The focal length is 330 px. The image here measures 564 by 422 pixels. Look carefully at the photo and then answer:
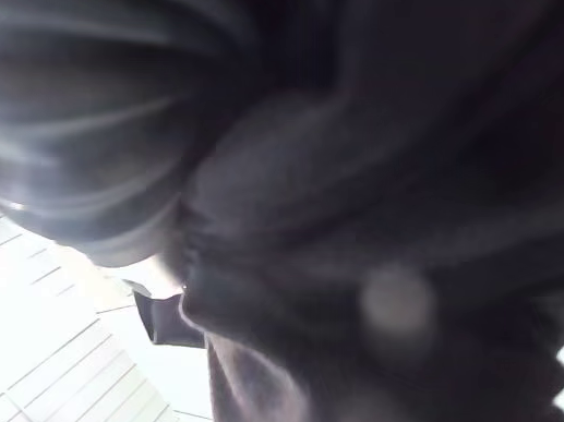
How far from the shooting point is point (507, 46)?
0.185ft

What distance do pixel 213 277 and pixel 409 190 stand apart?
42mm

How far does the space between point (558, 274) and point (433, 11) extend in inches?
2.19

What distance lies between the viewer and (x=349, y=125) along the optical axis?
0.06 meters

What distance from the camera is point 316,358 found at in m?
0.06

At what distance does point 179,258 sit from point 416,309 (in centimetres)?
5.9

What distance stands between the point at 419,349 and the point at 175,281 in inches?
2.73

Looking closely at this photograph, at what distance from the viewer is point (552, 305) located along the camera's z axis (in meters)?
0.07

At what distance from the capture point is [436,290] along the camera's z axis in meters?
0.06

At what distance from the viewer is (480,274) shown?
6.5 centimetres

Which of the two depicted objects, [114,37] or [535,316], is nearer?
[114,37]

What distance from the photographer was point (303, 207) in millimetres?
61

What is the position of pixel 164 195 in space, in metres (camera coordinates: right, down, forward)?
(-0.023, -0.003, 0.065)

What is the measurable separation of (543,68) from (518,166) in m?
0.02

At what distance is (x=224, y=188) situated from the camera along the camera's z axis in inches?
2.36

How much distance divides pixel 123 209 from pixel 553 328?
0.09 meters

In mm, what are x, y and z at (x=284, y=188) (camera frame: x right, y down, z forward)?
(0, -4, 59)

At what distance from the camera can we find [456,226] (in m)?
0.06

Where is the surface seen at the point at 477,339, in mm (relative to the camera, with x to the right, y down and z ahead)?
(36, 24, 62)
